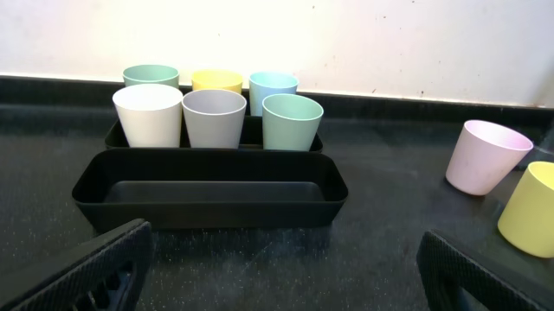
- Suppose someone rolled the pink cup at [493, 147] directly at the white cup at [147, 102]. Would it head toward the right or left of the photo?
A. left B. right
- A
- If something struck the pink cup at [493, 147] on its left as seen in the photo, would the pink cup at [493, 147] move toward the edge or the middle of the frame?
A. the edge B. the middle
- A
